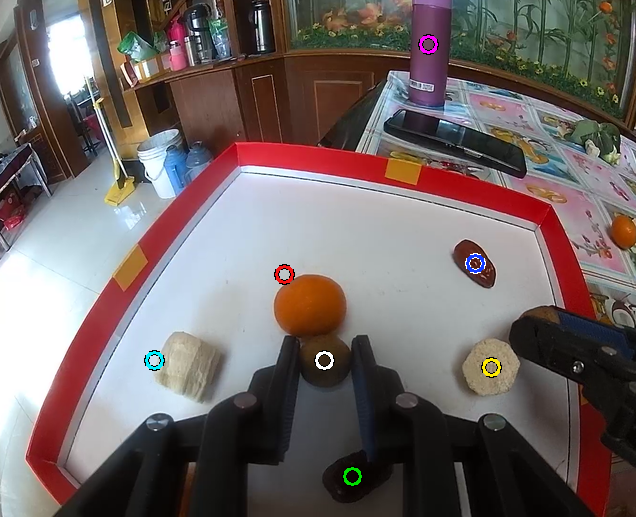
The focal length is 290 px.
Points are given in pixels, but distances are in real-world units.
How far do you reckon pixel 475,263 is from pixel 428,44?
Straight-line distance, pixel 475,263 to pixel 428,44: 38.1 cm.

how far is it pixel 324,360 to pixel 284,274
Straight-line distance, pixel 324,360 to pixel 284,274: 6.7 cm.

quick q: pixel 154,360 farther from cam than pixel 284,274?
no

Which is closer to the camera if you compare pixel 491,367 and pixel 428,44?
Between pixel 491,367 and pixel 428,44, the one that comes first in depth is pixel 491,367.

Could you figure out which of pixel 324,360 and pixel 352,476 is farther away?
Out of pixel 324,360 and pixel 352,476, the one further from the camera is pixel 324,360.

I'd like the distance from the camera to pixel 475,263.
The estimated depth of pixel 475,263 from the camera is 15.1 cm.

